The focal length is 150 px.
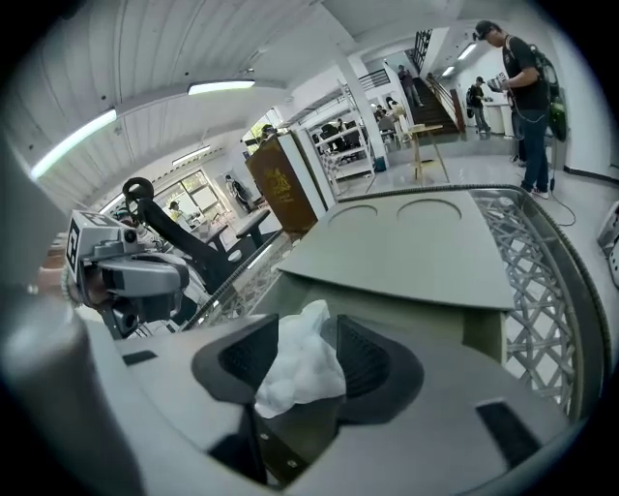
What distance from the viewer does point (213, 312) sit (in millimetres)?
263

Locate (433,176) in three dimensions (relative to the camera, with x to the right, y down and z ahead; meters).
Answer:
(1.797, -0.971, 1.585)

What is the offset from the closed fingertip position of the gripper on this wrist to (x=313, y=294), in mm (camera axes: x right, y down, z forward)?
(15, 10, 72)

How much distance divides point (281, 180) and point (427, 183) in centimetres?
216.7

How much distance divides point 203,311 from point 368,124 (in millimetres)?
3520

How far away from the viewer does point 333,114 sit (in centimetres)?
225.3

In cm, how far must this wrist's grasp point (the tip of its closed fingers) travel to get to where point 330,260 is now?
7.5

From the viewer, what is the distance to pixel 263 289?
0.27 metres

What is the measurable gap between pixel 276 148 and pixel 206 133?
4575 mm

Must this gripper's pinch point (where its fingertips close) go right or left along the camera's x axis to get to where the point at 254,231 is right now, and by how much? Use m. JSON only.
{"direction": "left", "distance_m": 0.265}

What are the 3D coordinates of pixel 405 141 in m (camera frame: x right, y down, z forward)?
(2.369, -2.489, 2.700)

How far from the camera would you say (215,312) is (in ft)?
0.86

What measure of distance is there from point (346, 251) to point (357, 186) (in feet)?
8.79

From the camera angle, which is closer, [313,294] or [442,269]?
[442,269]

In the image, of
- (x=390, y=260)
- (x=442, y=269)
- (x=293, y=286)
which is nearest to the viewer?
(x=442, y=269)

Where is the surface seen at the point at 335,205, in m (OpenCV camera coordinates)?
(0.054, -0.077, 0.279)

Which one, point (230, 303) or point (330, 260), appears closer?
point (330, 260)

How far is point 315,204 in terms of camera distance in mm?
300

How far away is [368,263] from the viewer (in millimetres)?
136

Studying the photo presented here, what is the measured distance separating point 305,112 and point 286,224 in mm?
3643

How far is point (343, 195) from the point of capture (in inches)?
94.38

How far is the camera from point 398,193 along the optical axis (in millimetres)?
307

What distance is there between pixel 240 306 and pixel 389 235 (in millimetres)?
273

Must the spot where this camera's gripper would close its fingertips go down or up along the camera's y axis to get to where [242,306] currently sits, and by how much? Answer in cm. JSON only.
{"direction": "down", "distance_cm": 6.3}

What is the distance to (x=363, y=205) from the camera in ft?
0.76

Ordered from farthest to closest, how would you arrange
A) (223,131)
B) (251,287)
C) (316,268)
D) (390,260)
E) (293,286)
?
(223,131) → (251,287) → (293,286) → (316,268) → (390,260)

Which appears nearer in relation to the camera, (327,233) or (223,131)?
(327,233)
